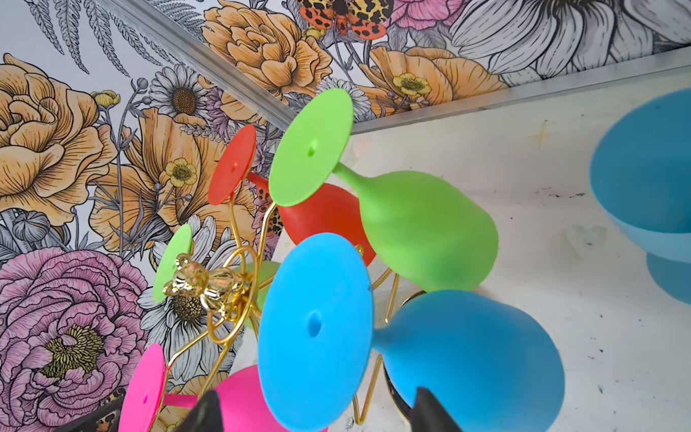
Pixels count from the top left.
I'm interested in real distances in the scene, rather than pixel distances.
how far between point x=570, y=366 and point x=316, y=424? approximately 315 millimeters
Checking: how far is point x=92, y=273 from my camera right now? approximately 607 millimeters
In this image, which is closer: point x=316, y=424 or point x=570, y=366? point x=316, y=424
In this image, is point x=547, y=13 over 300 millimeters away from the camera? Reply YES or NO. YES
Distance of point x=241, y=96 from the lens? approximately 770 millimeters
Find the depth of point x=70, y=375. approximately 593 millimeters
